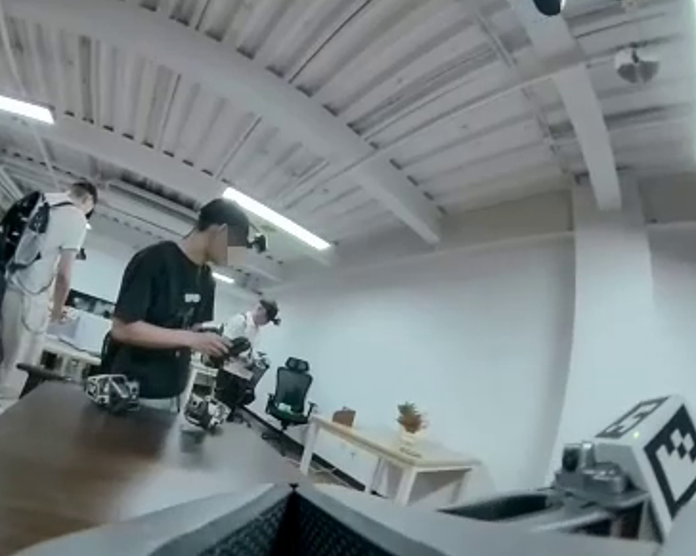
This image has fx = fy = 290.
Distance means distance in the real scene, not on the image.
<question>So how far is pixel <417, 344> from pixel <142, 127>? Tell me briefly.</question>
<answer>11.7 ft</answer>
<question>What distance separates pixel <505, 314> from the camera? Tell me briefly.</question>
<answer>Looks like 7.7 ft.</answer>
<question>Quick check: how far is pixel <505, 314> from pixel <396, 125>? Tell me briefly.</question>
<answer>The distance is about 5.6 ft.</answer>
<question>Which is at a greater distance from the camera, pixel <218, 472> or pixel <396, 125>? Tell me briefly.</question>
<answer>Pixel <396, 125>, by depth.</answer>
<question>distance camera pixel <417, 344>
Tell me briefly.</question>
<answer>Approximately 9.2 ft.</answer>
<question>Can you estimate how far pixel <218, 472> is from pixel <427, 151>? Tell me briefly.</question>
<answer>Close to 8.5 ft.</answer>
